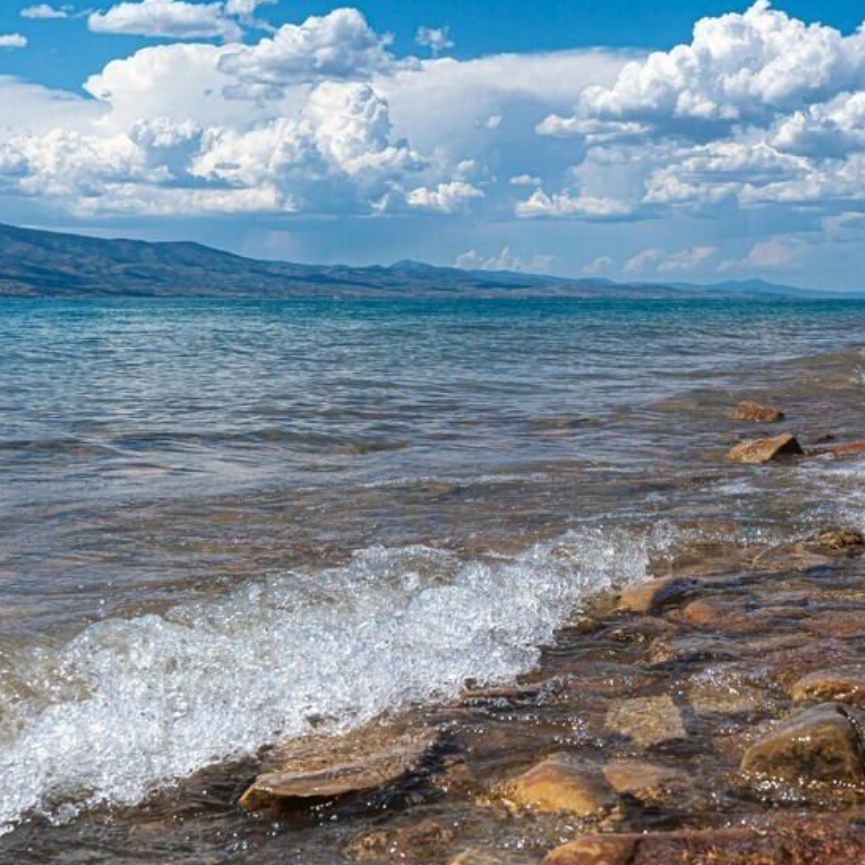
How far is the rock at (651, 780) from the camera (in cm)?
427.3
